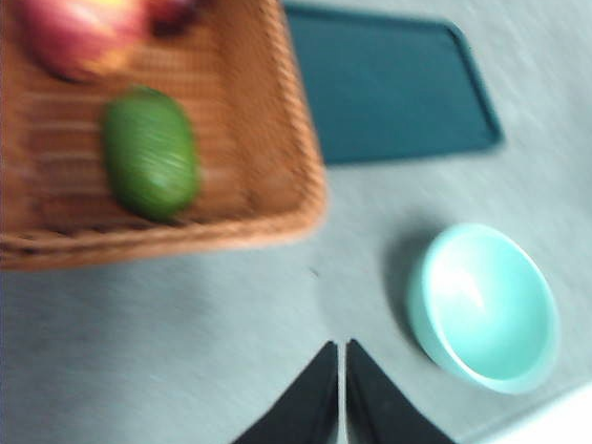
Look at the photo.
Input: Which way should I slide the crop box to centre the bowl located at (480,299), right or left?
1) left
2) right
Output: 2
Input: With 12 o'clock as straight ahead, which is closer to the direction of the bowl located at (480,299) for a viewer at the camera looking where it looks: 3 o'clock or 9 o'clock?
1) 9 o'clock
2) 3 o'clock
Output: 2
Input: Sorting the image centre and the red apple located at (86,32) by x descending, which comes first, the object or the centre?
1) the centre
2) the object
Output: 1
